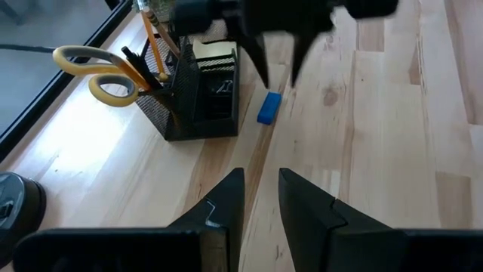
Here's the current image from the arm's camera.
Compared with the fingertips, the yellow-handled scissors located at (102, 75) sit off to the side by 5.5 inches to the left.
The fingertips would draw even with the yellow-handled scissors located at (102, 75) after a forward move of 5.1 inches.
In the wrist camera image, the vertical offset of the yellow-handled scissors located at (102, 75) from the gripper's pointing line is 1.3 inches up.
